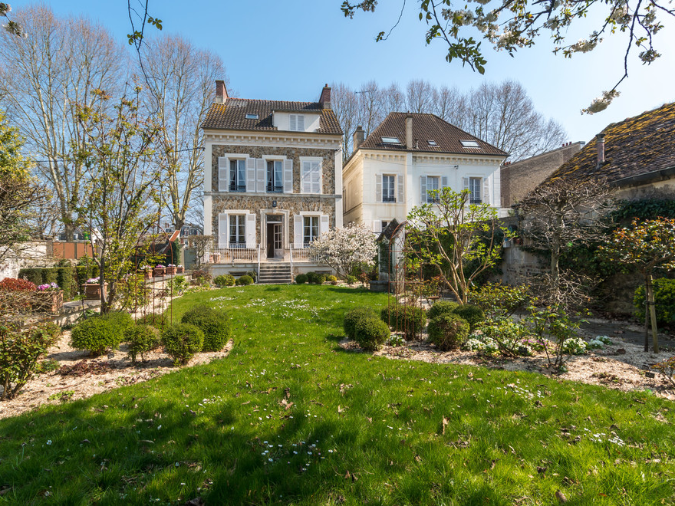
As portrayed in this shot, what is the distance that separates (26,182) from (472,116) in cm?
2940

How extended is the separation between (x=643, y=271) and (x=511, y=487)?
15.7 ft

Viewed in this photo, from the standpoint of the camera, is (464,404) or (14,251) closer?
(464,404)

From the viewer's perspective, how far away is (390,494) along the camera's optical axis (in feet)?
6.89

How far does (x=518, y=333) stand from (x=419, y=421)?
2826 millimetres

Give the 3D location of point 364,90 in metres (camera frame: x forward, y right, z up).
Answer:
(27.08, 2.14, 13.28)

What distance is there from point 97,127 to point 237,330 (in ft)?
15.2

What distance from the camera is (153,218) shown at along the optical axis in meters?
6.26

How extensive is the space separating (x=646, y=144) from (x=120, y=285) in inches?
527

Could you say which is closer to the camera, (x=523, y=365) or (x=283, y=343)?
(x=523, y=365)

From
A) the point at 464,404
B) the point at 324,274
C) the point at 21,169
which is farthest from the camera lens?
the point at 324,274

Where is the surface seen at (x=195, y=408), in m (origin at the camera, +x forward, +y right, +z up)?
(3.20, -1.41, -1.54)

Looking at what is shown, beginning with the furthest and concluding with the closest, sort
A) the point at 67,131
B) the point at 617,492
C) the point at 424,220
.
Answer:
the point at 67,131, the point at 424,220, the point at 617,492

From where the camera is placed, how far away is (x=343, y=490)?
2.12 meters

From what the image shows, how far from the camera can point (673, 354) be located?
5.12 meters

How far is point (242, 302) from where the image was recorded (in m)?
9.66

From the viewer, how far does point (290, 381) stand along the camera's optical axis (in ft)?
13.0

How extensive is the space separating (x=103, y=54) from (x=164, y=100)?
11.5 ft

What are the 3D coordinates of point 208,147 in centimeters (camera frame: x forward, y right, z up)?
(1785, -719, 583)

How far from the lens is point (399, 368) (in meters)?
4.51

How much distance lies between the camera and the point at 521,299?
18.0ft

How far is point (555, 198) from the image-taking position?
691cm

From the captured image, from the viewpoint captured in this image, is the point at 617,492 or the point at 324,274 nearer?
the point at 617,492
